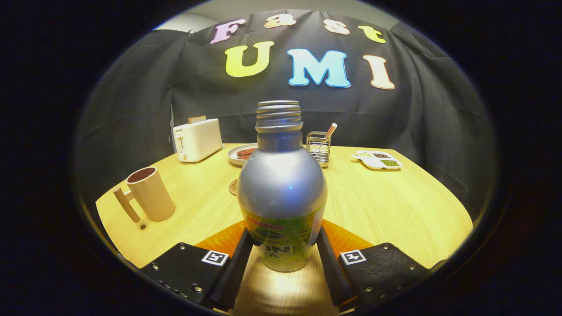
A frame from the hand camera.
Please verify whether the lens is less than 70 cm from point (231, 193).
Yes
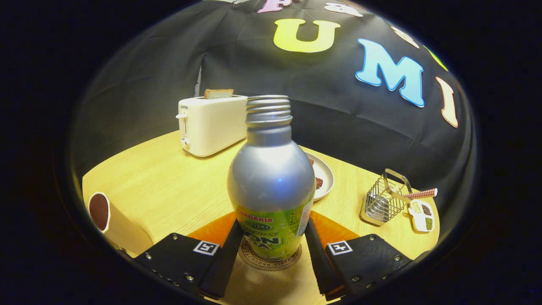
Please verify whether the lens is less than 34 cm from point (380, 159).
No
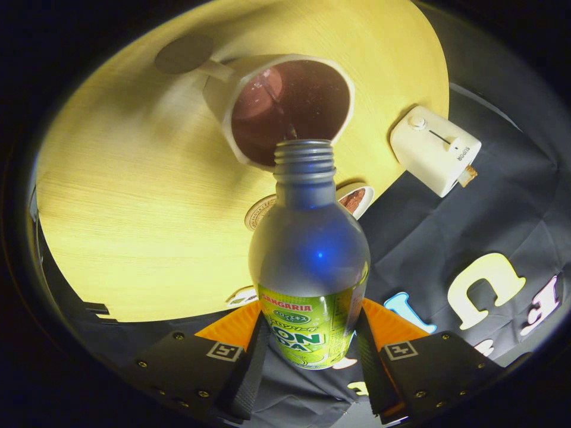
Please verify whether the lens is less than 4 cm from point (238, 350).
No
